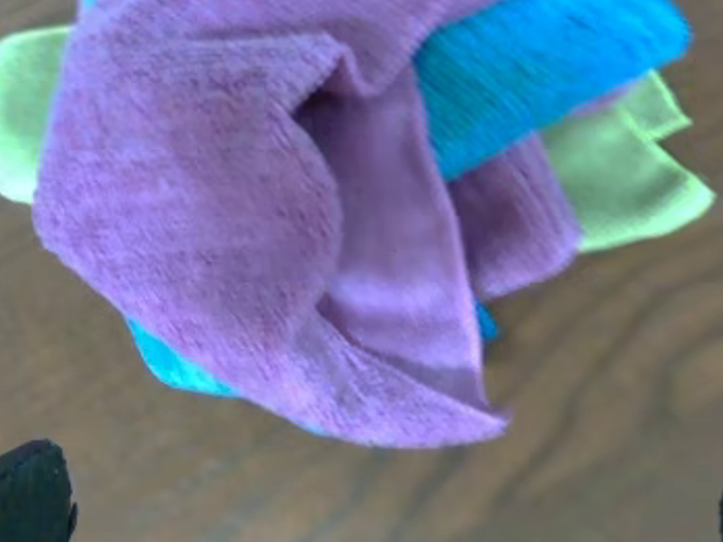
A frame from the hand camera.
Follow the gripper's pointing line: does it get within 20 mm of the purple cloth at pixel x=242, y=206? No
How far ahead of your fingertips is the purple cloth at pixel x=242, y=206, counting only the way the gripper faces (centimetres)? Roughly 10.3 cm ahead of the tips.
